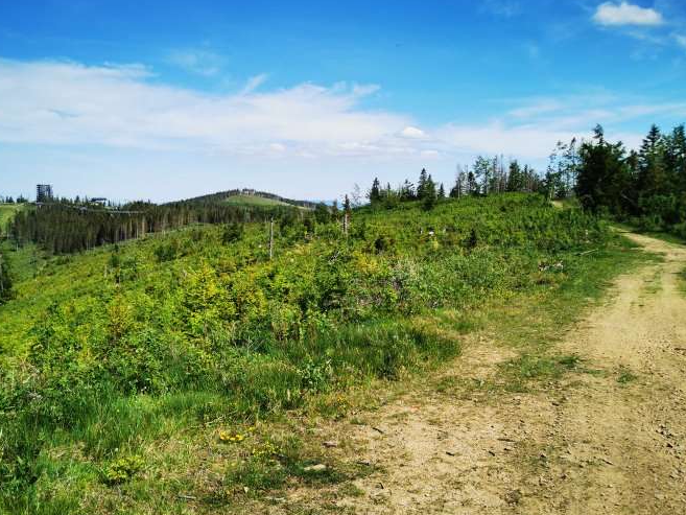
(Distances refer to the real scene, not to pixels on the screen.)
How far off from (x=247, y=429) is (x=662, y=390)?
6239 mm

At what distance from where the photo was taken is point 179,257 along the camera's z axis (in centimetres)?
5887

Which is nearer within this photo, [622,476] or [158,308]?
[622,476]

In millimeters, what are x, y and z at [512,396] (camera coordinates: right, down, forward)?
(2591, 2146, 6885)

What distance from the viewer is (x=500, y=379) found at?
7.63 meters

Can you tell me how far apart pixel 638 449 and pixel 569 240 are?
80.4 ft

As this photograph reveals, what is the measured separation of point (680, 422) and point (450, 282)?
1013 centimetres

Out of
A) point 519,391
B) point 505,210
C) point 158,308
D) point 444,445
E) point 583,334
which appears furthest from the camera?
point 505,210

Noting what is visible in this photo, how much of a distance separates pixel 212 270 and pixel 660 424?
103ft

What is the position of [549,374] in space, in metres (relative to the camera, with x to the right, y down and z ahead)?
(3.59, 2.05, 7.84)

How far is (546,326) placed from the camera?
36.6ft

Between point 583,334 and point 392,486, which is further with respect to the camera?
point 583,334

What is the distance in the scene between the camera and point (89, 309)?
99.3 ft

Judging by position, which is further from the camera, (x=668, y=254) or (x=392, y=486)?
(x=668, y=254)

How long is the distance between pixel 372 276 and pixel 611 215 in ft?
119

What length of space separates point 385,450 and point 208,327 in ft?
28.1

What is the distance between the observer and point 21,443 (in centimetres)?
445

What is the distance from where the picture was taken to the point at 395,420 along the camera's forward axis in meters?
6.01

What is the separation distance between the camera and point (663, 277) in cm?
1700

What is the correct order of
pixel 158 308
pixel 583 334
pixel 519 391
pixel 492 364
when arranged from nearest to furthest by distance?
pixel 519 391
pixel 492 364
pixel 583 334
pixel 158 308

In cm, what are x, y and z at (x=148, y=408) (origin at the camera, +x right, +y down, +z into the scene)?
(-251, 196, 553)

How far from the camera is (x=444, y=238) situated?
32.6m

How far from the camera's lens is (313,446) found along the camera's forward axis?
5194 millimetres
